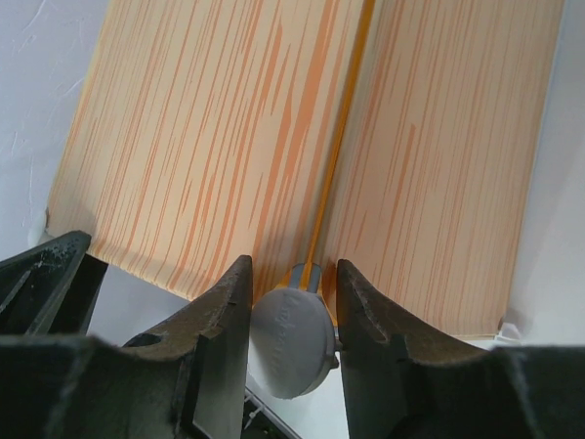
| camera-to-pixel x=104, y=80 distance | 281 millimetres |
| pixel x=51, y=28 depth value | 482 millimetres |
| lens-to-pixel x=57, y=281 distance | 234 millimetres |
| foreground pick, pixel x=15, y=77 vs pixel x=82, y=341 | Pixel x=82, y=341 |
